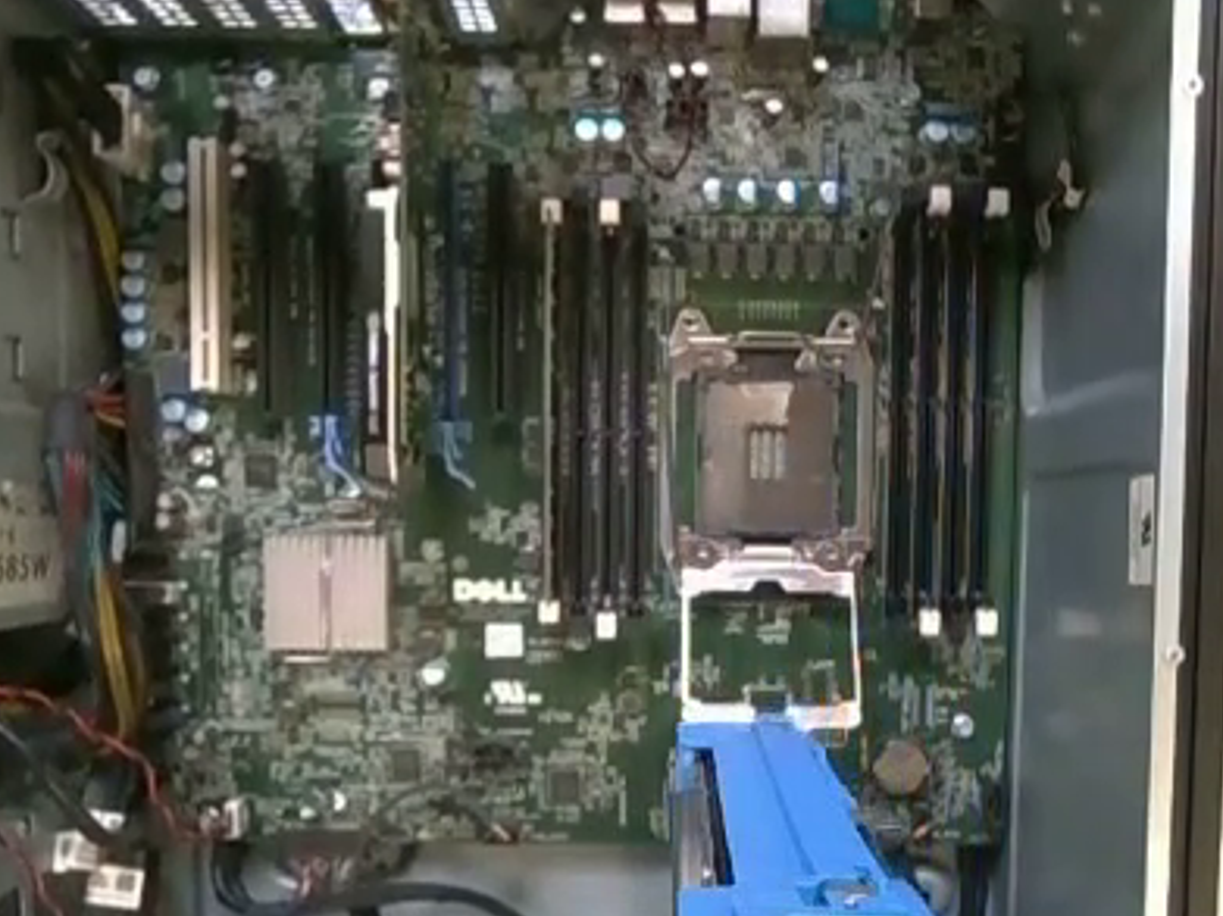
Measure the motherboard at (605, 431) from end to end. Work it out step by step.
Actual span ≈ 31.2 cm
Endpoints: (157, 431), (1011, 431)
Span in the image = 1011 − 157 = 854 px
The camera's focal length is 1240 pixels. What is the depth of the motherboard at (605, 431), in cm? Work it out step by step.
Distance from the camera = focal length × actual span ÷ span in the image = 1240 × 31.2 ÷ 854 = 45.3 cm
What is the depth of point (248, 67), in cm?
44.4
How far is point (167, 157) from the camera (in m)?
0.44
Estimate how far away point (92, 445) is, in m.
0.39
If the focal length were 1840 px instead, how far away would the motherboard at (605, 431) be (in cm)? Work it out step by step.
Distance from the camera = focal length × actual span ÷ span in the image = 1840 × 31.2 ÷ 854 = 67.2 cm
